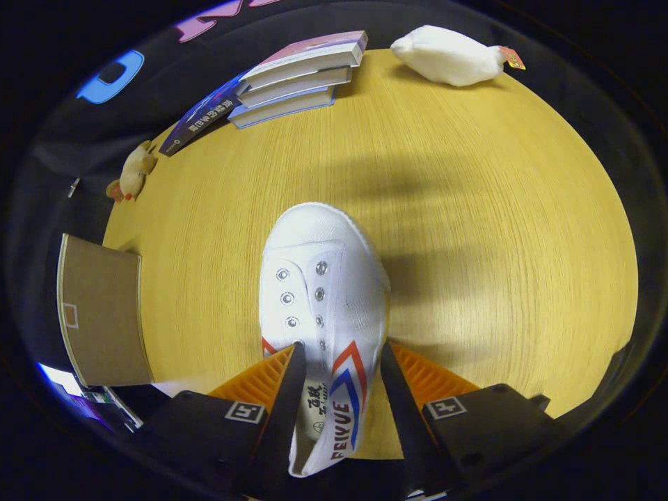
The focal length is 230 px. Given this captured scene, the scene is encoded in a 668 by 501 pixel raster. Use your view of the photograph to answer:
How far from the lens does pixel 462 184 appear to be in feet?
0.54

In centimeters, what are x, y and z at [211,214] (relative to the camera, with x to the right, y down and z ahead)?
(-15.6, -5.4, 25.8)

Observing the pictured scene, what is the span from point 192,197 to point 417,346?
14.00 inches

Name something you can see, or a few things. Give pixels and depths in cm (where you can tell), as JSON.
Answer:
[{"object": "white plush toy", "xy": [450, 56]}, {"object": "white canvas shoe", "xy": [319, 277], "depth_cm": 13.4}, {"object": "brown cardboard storage box", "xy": [99, 313]}, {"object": "small tan plush toy", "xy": [134, 170]}, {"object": "wooden table", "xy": [489, 229], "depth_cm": 14.8}]

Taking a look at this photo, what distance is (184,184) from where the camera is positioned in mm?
317

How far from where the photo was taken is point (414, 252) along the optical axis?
6.49 inches

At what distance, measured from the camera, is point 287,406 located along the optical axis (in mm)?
80

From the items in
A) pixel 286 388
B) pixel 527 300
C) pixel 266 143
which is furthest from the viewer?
pixel 266 143

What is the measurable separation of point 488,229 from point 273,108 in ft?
1.06

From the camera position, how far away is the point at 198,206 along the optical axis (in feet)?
0.90

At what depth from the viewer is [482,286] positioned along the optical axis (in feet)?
0.46

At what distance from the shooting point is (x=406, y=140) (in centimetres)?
19.7

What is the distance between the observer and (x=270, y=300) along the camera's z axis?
0.15 metres

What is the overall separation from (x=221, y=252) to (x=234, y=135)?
9.27 inches

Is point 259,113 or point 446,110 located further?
point 259,113

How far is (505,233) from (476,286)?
5.6 cm

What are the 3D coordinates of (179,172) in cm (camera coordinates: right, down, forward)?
(-29.9, -17.7, 34.4)

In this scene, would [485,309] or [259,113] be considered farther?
[259,113]
